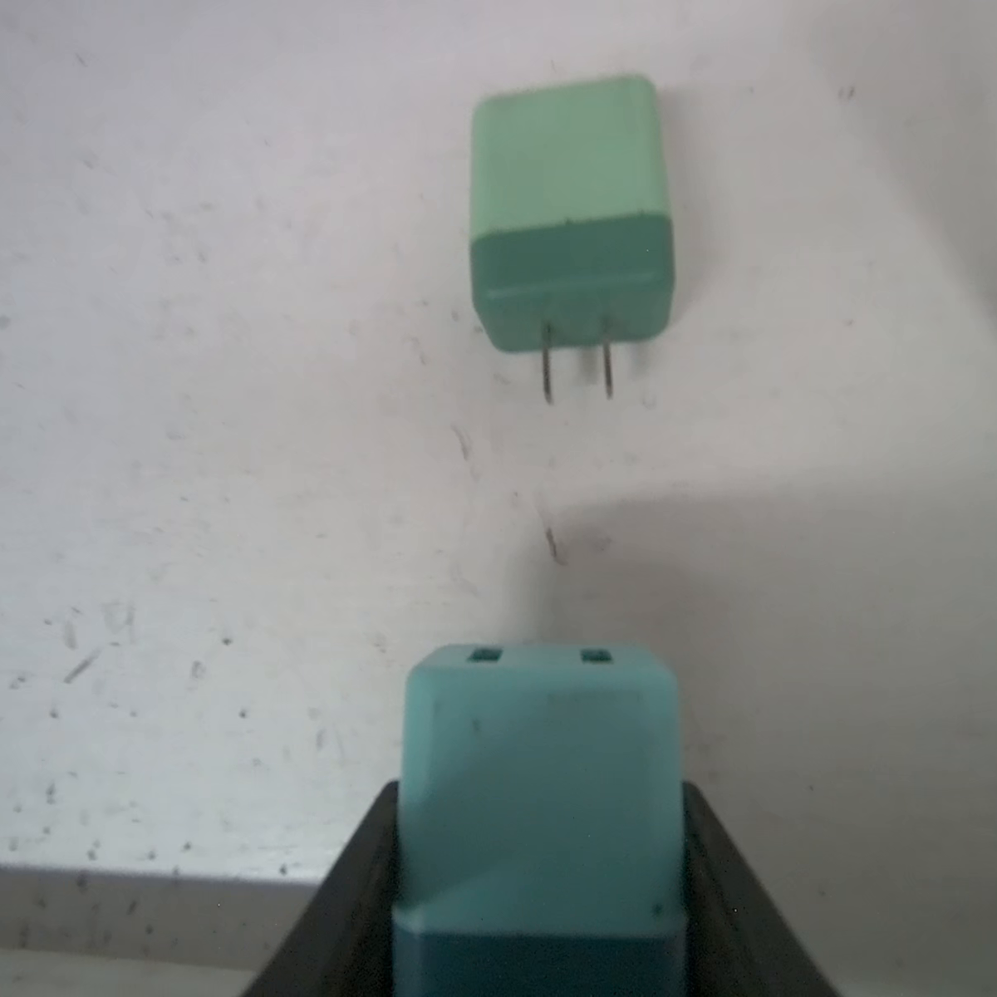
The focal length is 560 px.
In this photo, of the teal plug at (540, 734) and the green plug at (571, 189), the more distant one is the green plug.
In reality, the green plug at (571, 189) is 40 mm wide.
